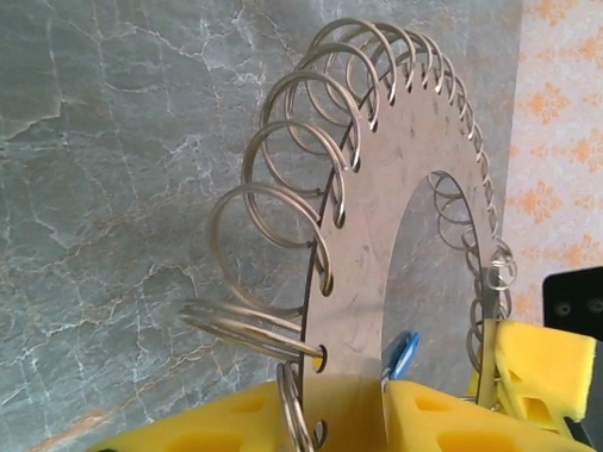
- Sideways, where's the blue key near 404,357 compared to the fingertips?
- 1.9 inches right
- How far must you still advance to be level with the blue key near 404,357?
- approx. 7.8 inches
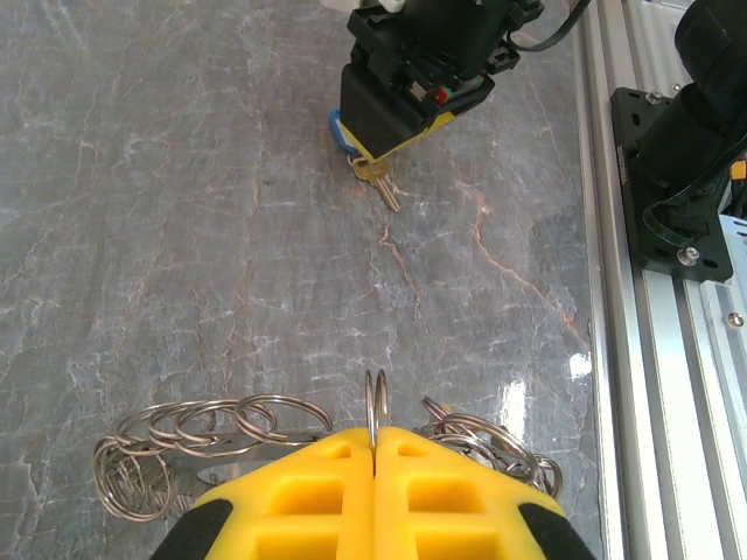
- Sideways, where's the key near 378,181 compared to the fingertips?
- 0.1 inches right
- How far must you still advance to be level with the key near 378,181?
- approx. 10.3 inches
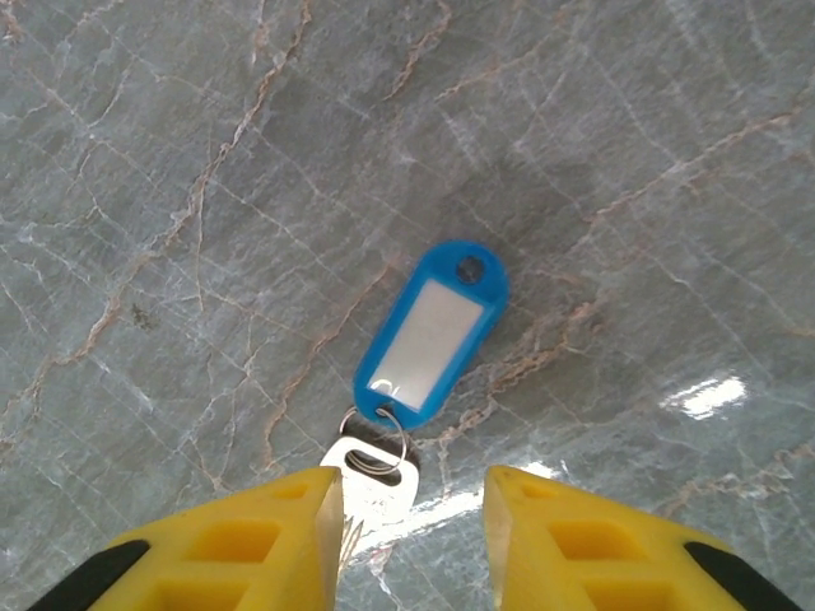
- Sideways, where's the key near 369,469 compared to the fingertips?
- 0.4 inches left
- How far must you still advance to be level with the key near 369,469?
- approx. 1.0 inches
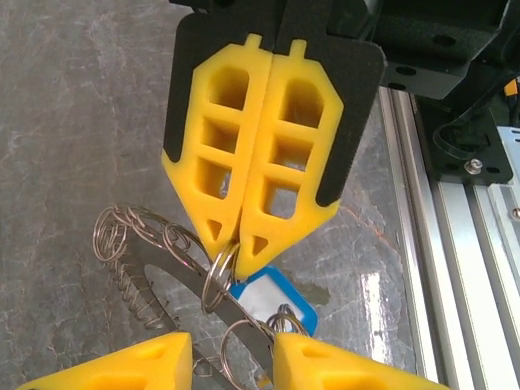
- Sideways, where's the ribbed aluminium rail near 442,264 compared to the fingertips?
- 6.2 inches right
- How far must you still advance to be level with the ribbed aluminium rail near 442,264?
- approx. 7.1 inches
